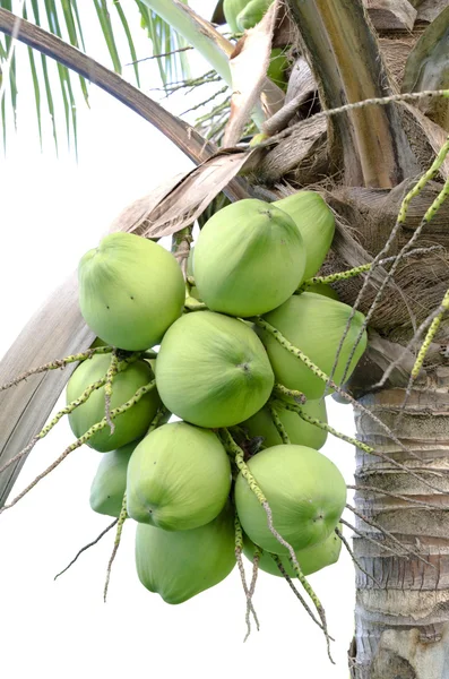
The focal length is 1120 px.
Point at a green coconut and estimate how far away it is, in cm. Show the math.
Location: (130, 291)
Opposite edges: (115, 233), (144, 347)
Apparent size = √((144 − 115)² + (347 − 233)²) = 118 px
True size ≈ 20.3 cm
Depth = focal length × true size / apparent size = 1120 × 20.3 / 118 = 192.7 cm
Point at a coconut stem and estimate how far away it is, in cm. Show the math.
Location: (270, 525)
Opposite edges: (223, 428), (331, 661)
Apparent size = √((331 − 223)² + (661 − 428)²) = 257 px
True size ≈ 43.7 cm
Depth = focal length × true size / apparent size = 1120 × 43.7 / 257 = 190.4 cm
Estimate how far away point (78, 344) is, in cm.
208.2
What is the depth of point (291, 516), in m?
1.835
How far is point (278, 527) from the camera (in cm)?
184.4
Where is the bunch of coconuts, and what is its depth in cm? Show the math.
Location: (216, 395)
Opposite edges: (206, 589), (230, 205)
Apparent size = √((230 − 206)² + (589 − 205)²) = 385 px
True size ≈ 66.0 cm
Depth = focal length × true size / apparent size = 1120 × 66.0 / 385 = 192.0 cm
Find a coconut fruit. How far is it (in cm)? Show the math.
Location: (248, 258)
Opposite edges: (217, 310), (277, 208)
Apparent size = √((277 − 217)² + (310 − 208)²) = 118 px
True size ≈ 20.3 cm
Depth = focal length × true size / apparent size = 1120 × 20.3 / 118 = 192.7 cm
